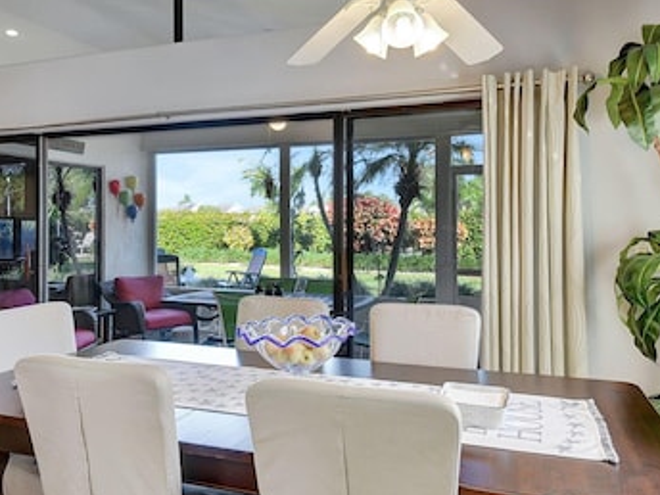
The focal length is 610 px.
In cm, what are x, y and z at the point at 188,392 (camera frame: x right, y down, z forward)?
(-47, 48, 206)

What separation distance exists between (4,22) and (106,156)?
4.32ft

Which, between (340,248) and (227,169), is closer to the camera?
(340,248)

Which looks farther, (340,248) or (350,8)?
(340,248)

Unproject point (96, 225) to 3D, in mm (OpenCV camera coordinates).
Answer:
(-2068, -209, 5410)

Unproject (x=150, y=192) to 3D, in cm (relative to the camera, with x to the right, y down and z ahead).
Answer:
(-160, -50, 543)

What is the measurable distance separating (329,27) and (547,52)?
4.92ft

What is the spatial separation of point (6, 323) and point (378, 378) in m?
1.51

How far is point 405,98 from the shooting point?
10.7 ft

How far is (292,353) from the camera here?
2036 millimetres

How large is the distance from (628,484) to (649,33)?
171 centimetres

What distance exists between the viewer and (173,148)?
4956 mm

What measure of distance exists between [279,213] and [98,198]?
2.03 metres

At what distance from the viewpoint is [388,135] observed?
3.48 meters

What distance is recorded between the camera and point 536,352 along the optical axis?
300 centimetres

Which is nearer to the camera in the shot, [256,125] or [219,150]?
[256,125]

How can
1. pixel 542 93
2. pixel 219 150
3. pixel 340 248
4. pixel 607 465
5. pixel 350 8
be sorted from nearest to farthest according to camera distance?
pixel 607 465 → pixel 350 8 → pixel 542 93 → pixel 340 248 → pixel 219 150

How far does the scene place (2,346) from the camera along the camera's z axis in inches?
95.4

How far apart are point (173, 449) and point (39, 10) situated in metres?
3.98

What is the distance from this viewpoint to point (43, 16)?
4.32m

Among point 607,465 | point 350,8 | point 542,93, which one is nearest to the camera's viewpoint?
point 607,465

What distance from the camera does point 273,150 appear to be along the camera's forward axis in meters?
4.20

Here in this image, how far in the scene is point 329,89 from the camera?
11.3 ft
